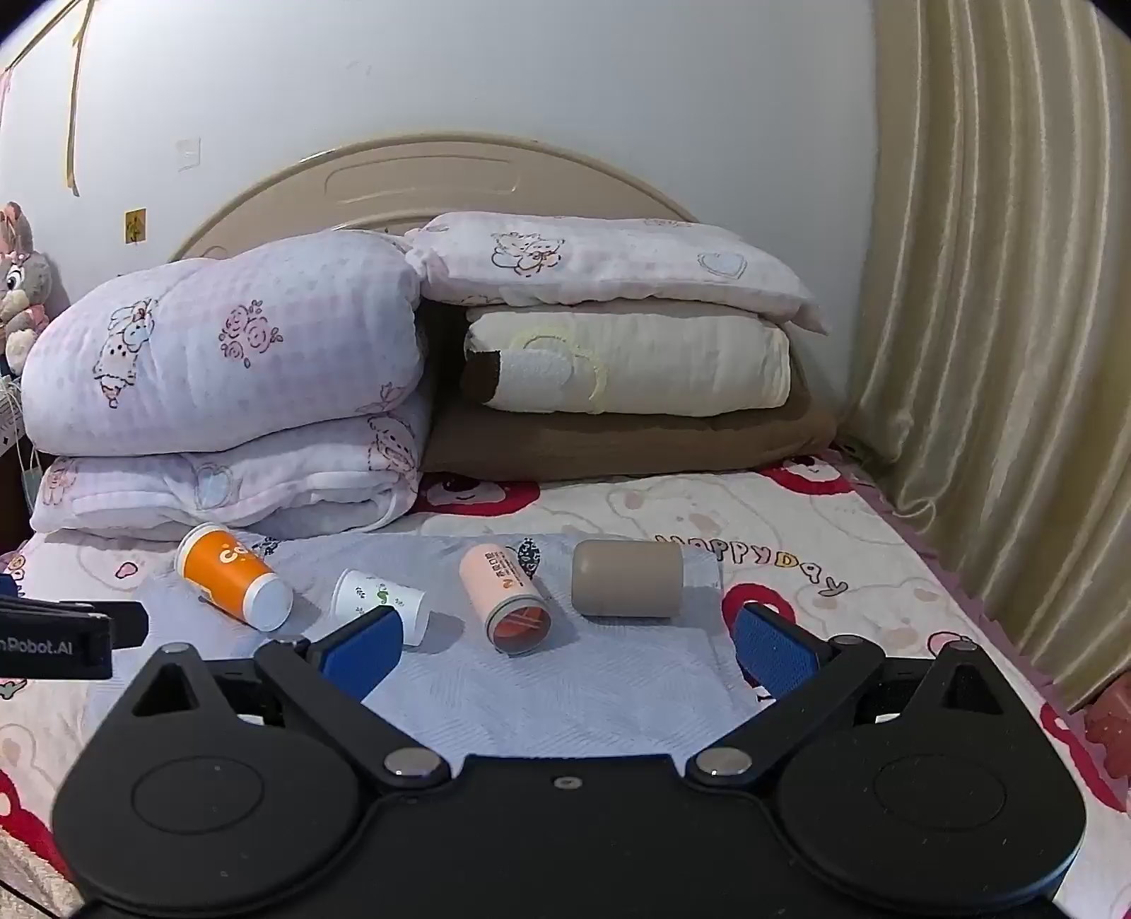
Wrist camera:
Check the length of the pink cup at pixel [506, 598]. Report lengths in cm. ~11.4 cm
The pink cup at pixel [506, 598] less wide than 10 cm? yes
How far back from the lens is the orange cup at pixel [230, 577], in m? ~0.438 m
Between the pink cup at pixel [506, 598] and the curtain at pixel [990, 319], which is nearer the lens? the pink cup
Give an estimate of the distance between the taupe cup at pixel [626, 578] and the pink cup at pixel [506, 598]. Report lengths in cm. ~11.3 cm
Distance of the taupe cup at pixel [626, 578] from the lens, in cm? ~48.2 cm
